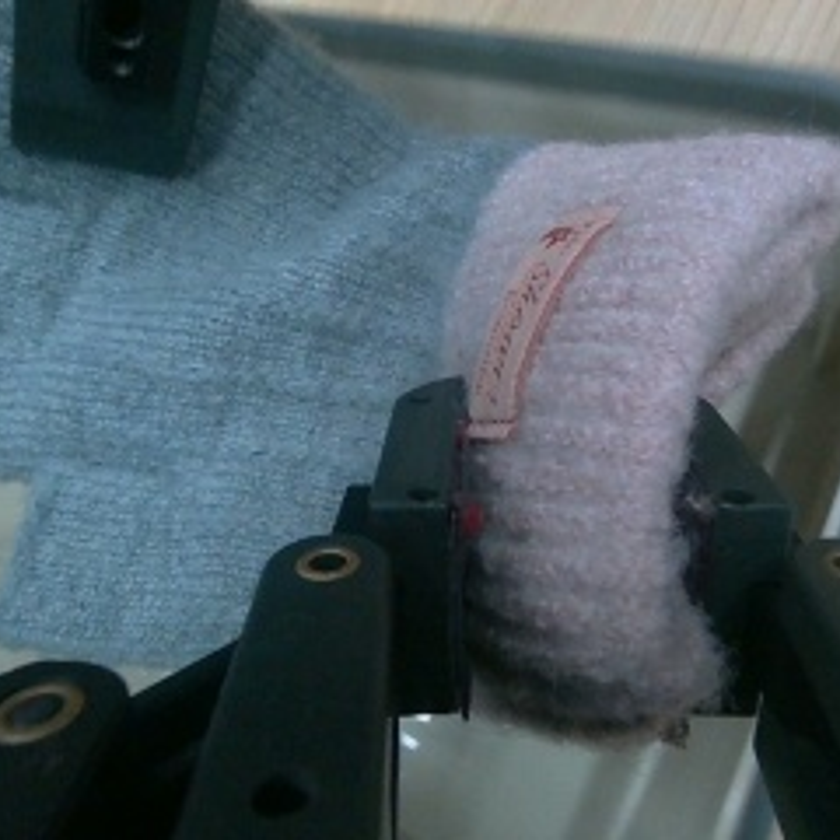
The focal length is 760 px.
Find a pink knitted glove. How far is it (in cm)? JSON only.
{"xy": [719, 211], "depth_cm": 9.6}
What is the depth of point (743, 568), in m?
0.077
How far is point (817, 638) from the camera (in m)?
0.065
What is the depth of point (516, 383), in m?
0.092
